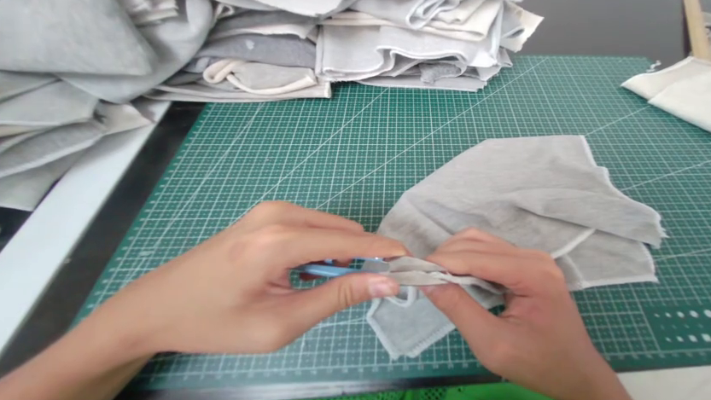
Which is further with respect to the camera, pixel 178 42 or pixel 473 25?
pixel 178 42

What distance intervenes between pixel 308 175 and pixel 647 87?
44.3 centimetres

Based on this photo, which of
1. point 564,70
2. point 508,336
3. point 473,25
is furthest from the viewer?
point 564,70

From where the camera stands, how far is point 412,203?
22.8cm

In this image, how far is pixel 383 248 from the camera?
0.15m

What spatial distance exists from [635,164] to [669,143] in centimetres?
7.0

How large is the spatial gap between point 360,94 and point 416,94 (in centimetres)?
7.0

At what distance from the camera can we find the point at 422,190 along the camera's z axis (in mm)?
228

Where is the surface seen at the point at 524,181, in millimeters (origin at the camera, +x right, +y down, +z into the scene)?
(163, -21, 227)

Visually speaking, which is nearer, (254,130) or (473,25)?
(473,25)

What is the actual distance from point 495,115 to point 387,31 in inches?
6.78

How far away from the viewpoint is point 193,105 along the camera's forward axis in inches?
14.96

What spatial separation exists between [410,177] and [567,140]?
18.5 centimetres

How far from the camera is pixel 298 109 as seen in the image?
316mm

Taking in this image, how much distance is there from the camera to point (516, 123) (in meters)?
0.26

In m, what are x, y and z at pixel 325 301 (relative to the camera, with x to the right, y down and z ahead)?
(-0.011, 0.060, 0.144)

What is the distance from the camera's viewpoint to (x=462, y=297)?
0.479 feet

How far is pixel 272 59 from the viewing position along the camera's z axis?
0.962 ft

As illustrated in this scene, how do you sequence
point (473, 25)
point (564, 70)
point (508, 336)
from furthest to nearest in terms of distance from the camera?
1. point (564, 70)
2. point (473, 25)
3. point (508, 336)

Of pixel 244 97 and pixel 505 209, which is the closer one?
pixel 505 209

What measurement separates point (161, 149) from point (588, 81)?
58.7 cm

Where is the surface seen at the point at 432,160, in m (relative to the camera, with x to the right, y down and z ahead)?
(0.078, -0.052, 0.260)

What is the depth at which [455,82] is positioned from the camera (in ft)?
0.92
